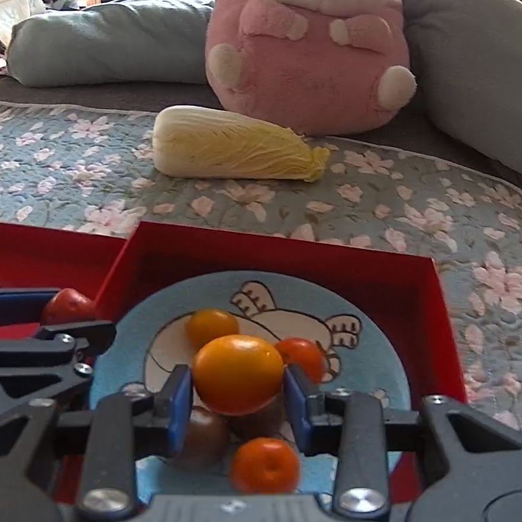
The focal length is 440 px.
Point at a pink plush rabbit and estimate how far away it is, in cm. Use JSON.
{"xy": [305, 42], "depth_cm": 52.7}
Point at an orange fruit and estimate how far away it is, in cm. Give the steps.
Location: (236, 372)
Endpoints: (237, 335), (237, 415)
Size in the image = 415 - 335 = 80 px
Real size: about 2.7 cm
Depth = focal length * real size / size in the image = 440 * 2.7 / 80 = 14.8 cm
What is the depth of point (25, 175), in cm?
50.3
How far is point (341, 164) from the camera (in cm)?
53.2
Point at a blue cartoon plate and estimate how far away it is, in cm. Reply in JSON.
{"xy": [272, 305], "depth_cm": 33.8}
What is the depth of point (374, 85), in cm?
53.5
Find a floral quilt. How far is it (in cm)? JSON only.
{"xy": [66, 167], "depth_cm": 51.8}
